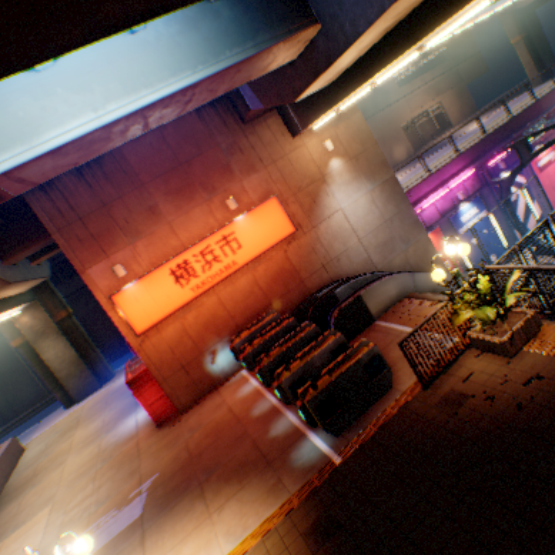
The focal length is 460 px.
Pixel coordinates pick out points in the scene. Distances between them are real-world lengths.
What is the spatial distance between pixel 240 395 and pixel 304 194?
308 inches

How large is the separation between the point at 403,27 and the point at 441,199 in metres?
16.5

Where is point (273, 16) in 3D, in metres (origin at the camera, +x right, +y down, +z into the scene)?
(-0.08, -5.57, 9.36)

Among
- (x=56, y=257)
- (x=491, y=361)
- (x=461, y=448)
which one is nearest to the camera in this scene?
(x=461, y=448)

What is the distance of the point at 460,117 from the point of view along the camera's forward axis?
49.4 metres

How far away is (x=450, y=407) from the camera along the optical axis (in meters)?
8.45

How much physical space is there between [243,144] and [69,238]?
22.0ft

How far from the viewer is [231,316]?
17.1 meters

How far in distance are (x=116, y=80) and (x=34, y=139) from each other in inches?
69.0

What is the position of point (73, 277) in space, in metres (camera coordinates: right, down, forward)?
(-15.97, -0.20, 38.61)

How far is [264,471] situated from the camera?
34.1ft

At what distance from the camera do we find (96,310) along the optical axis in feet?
129

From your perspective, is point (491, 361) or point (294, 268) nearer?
point (491, 361)

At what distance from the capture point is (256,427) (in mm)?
12487

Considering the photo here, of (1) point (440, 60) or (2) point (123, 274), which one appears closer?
(2) point (123, 274)

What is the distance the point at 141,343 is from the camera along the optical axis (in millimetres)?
16291

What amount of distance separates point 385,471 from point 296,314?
31.3 feet

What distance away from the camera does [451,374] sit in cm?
928

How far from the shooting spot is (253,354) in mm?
14886

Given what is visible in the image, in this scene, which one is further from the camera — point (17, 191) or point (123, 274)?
point (123, 274)

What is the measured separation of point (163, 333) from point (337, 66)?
10.5 meters

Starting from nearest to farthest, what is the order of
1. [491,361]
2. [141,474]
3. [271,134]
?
[491,361]
[141,474]
[271,134]

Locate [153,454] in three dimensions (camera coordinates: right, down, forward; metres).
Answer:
(-3.68, 5.33, 15.01)
